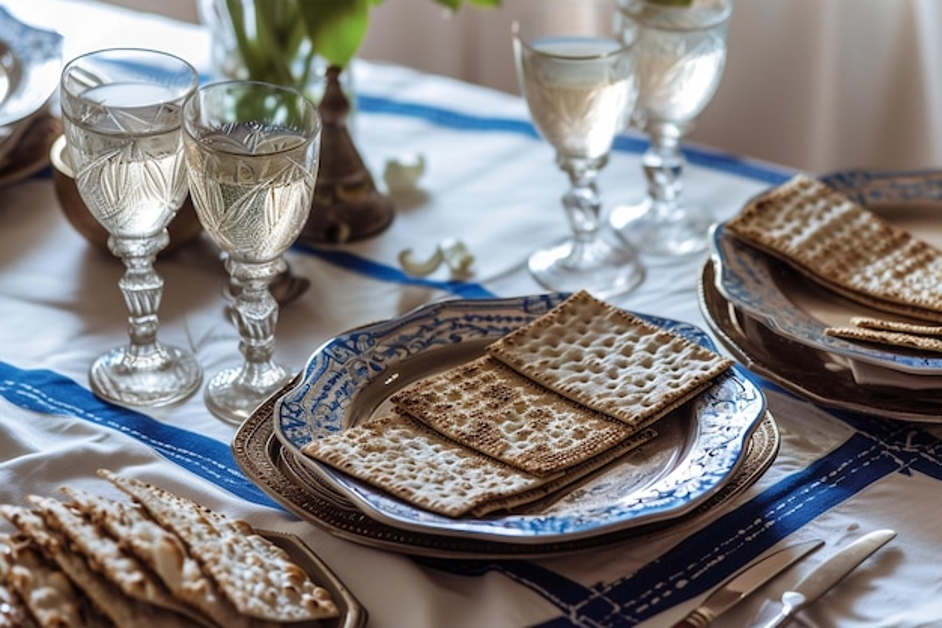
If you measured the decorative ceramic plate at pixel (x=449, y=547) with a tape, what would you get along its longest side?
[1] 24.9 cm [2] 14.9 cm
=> [1] 24.9 cm
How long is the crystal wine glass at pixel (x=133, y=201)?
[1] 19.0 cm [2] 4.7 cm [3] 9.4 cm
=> [1] 19.0 cm
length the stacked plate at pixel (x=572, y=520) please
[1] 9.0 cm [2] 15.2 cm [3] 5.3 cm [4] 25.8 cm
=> [4] 25.8 cm
